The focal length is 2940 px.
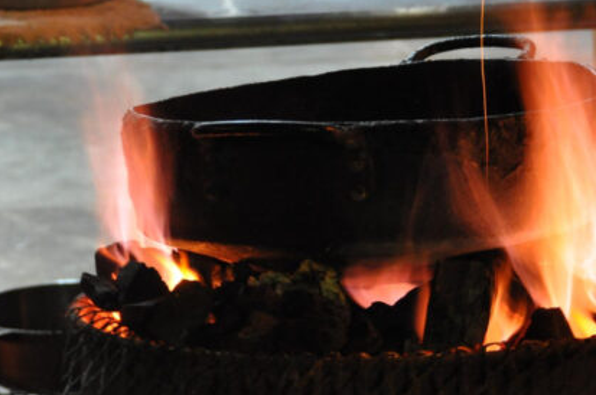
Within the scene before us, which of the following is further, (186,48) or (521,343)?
(186,48)

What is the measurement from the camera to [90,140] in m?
11.5

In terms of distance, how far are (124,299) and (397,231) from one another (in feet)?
1.41

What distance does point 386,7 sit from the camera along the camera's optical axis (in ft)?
16.4

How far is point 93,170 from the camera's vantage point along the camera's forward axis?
10.8 metres

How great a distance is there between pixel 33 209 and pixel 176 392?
6.07 m

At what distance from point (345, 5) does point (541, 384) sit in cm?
136

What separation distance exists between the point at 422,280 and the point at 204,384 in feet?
1.40

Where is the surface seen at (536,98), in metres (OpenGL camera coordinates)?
(0.37, 0.15, -4.52)

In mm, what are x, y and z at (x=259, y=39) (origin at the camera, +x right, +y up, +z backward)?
(-65, 263, -4899)

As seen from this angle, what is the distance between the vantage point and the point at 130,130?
4.14 meters

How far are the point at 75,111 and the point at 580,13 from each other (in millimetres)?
7513

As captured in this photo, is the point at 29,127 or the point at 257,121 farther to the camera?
the point at 29,127

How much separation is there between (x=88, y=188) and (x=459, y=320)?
21.3 feet

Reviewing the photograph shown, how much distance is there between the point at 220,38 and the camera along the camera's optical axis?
4914 mm

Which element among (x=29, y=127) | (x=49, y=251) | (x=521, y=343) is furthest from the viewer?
(x=29, y=127)

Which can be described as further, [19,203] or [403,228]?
[19,203]

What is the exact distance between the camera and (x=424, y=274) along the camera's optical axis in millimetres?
4119

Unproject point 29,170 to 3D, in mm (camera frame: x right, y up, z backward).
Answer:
(-986, 98, -10827)

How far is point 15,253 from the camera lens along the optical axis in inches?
358

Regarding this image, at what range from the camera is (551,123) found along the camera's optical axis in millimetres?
4019

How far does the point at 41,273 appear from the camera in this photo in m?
8.73

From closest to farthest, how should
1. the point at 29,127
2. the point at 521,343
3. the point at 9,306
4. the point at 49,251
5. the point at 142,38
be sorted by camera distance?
the point at 521,343 < the point at 142,38 < the point at 9,306 < the point at 49,251 < the point at 29,127
